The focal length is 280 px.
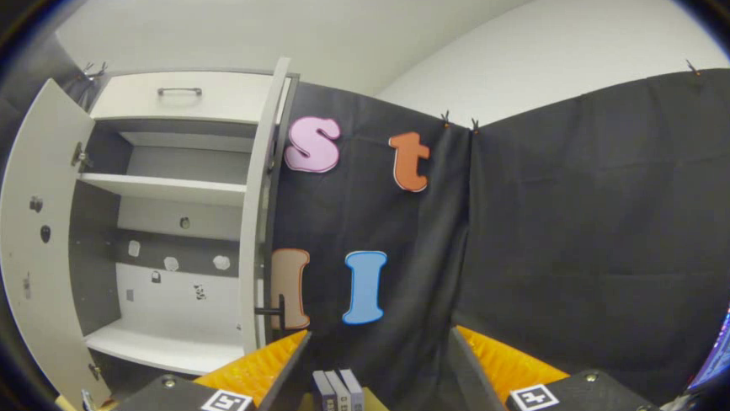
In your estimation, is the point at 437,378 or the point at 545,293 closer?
the point at 545,293

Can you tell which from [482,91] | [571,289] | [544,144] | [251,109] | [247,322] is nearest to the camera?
[247,322]

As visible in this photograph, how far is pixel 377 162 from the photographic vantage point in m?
0.976

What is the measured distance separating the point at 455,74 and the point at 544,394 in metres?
1.860

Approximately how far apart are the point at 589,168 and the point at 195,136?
117.1 centimetres

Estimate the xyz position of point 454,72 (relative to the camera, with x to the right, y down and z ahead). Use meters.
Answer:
(0.569, -0.998, 1.506)

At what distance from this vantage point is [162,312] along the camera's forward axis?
60.6cm

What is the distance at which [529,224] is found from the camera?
2.684 ft

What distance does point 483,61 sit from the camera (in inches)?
50.88

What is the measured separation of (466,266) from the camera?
100.6 cm

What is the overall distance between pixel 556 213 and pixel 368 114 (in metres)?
0.808

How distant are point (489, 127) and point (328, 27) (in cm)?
145.3

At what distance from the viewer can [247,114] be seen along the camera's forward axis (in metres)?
0.503

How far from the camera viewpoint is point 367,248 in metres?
0.918

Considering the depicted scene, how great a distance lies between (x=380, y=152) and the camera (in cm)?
98.8

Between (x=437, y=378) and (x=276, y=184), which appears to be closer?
(x=276, y=184)

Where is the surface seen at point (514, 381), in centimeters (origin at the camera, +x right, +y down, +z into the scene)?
(6.1, 8.1, 7.6)

